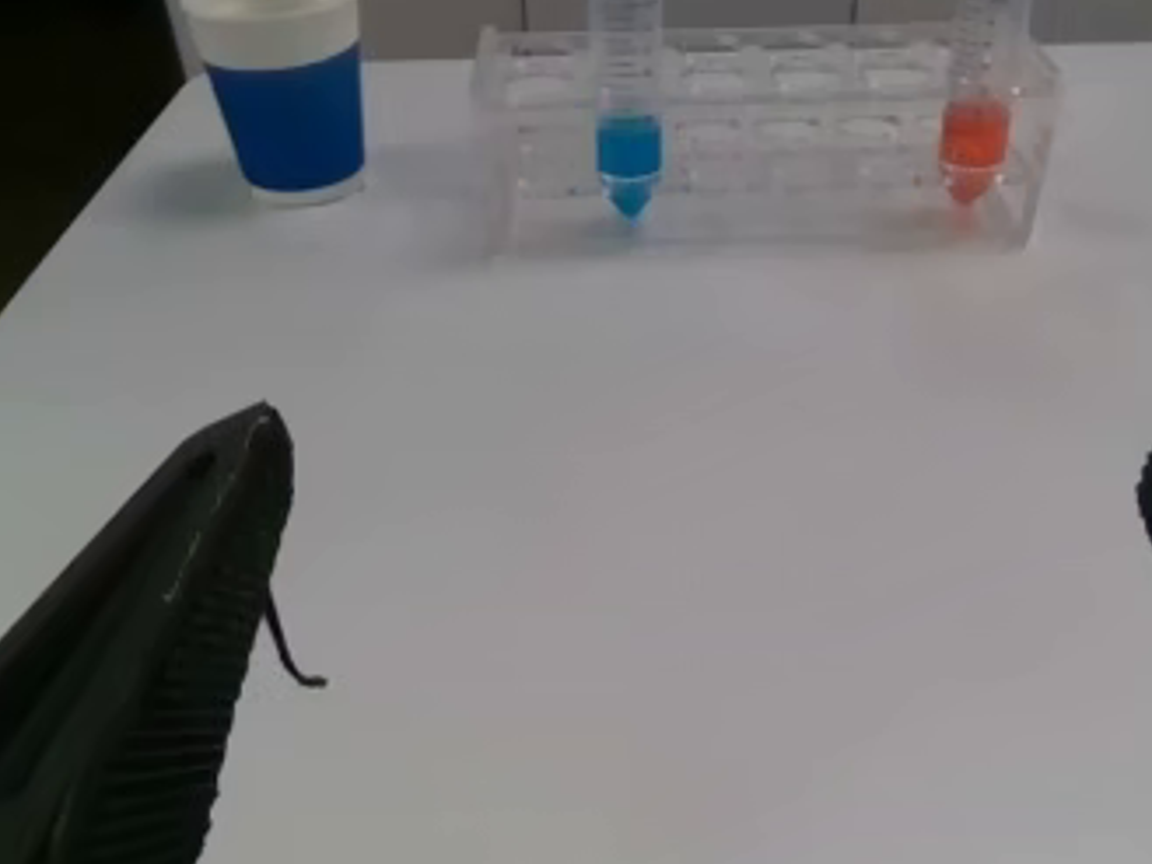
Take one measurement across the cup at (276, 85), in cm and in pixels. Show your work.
Real span ≈ 6.3 cm
Edges: (213, 87), (357, 83)
Span in the image = √((357 - 213)² + (87 - 83)²) = 144 px
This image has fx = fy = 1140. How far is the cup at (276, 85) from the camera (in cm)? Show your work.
Distance from the camera = focal length · real span / span in the image = 1140 · 6.3 / 144 = 49.9 cm
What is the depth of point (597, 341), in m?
0.444
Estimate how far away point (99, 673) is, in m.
0.079
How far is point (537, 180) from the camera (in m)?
0.481
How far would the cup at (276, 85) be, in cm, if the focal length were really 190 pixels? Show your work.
Distance from the camera = focal length · real span / span in the image = 190 · 6.3 / 144 = 8.3 cm
